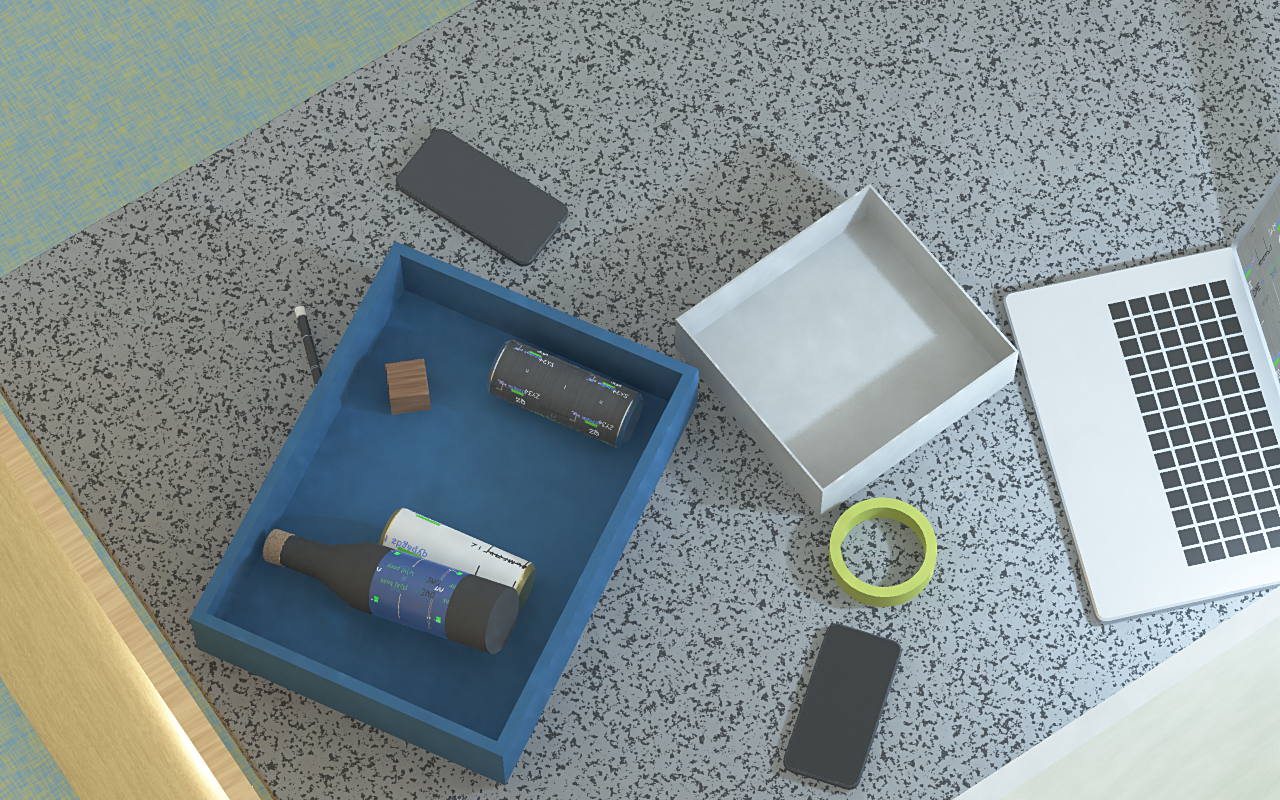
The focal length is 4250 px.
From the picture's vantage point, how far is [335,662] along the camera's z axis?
3.724m

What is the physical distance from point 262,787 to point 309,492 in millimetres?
888

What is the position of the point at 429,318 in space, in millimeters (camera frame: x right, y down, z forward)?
(-191, -74, 3861)

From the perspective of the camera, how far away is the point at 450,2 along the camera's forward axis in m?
5.003

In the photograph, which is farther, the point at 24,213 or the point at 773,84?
the point at 24,213

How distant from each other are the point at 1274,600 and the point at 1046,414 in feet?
1.515

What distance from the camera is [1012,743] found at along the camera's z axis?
3.697 meters

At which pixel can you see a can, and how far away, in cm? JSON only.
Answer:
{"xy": [564, 393], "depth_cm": 377.4}

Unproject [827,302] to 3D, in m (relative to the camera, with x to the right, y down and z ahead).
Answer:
(0.171, -0.089, 3.867)

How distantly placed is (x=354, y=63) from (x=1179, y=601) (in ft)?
5.184

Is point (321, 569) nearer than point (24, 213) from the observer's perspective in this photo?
Yes

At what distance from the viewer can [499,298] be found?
379.3 centimetres

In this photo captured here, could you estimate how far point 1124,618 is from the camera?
3737 millimetres

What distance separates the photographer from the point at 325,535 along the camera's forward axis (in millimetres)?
3774

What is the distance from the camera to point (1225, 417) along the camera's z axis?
381.1cm

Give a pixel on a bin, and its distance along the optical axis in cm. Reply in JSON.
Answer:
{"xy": [845, 350], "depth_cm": 384.8}

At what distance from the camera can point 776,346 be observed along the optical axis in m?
3.849

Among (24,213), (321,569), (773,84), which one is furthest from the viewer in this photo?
(24,213)

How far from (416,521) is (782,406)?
0.354 meters
